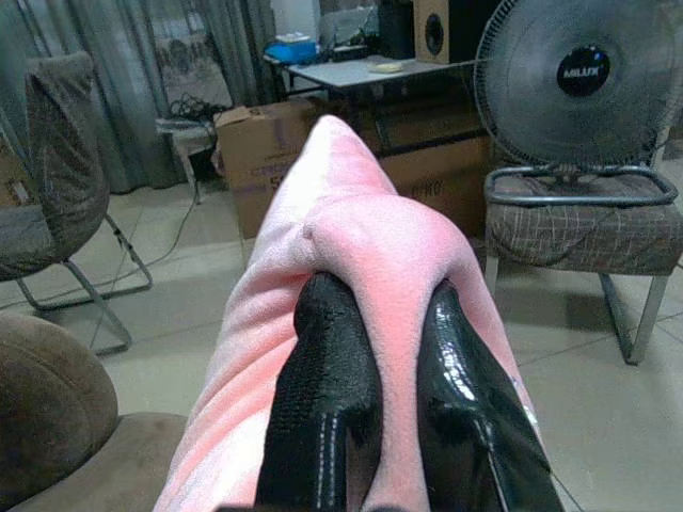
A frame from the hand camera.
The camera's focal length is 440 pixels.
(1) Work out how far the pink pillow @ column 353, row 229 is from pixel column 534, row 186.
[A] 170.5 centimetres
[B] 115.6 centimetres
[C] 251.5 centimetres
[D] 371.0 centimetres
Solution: B
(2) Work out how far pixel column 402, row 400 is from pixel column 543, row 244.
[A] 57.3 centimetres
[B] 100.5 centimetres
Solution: B
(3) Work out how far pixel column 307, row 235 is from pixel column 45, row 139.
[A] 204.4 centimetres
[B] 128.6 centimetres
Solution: B
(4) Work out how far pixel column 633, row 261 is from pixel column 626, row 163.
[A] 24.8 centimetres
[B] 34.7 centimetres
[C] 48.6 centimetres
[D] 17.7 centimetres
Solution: B
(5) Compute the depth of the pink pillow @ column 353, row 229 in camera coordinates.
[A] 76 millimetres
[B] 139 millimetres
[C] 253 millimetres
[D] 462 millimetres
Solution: A
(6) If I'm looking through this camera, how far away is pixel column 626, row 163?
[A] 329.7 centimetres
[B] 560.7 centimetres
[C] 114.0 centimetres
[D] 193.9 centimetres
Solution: C
